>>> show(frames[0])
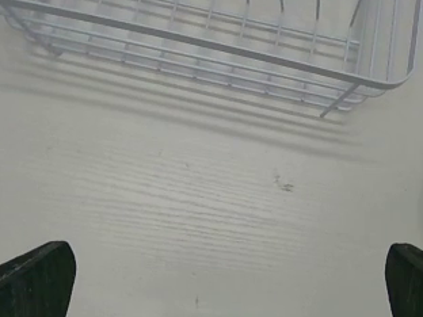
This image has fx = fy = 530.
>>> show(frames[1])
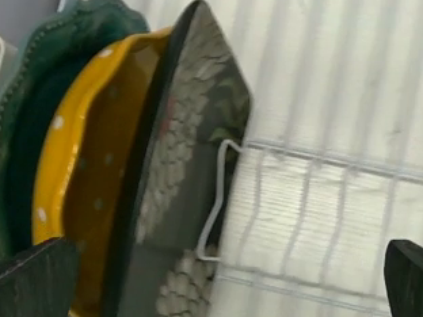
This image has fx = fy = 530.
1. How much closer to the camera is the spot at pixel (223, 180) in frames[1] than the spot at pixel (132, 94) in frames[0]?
0.075 m
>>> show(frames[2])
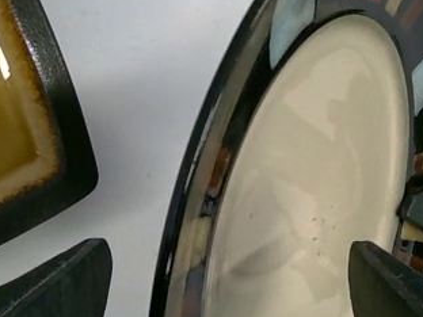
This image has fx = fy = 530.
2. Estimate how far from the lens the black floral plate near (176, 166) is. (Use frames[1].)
0.271 m
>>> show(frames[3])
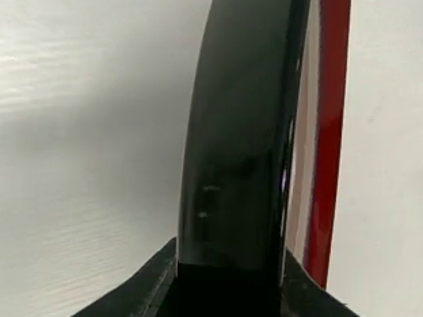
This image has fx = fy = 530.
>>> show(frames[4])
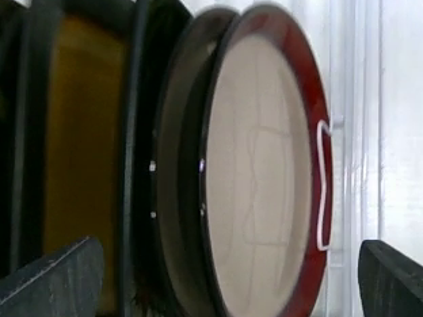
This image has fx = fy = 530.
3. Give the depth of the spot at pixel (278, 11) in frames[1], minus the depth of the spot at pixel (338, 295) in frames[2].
0.234 m
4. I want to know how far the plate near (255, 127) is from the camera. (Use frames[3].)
0.095 m
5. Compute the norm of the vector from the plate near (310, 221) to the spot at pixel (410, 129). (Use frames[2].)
0.081 m
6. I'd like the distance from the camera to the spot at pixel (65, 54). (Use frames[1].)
0.291 m
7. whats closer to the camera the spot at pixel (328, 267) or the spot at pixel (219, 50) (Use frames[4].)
the spot at pixel (219, 50)
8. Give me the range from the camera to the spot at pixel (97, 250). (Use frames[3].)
0.311 m
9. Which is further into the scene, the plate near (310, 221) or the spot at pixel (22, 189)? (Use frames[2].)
the spot at pixel (22, 189)
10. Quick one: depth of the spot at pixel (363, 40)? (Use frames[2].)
0.184 m
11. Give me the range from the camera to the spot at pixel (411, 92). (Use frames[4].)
0.409 m
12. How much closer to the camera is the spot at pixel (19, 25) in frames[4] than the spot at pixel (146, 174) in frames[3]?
0.074 m
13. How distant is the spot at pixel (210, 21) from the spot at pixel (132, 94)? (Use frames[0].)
0.097 m
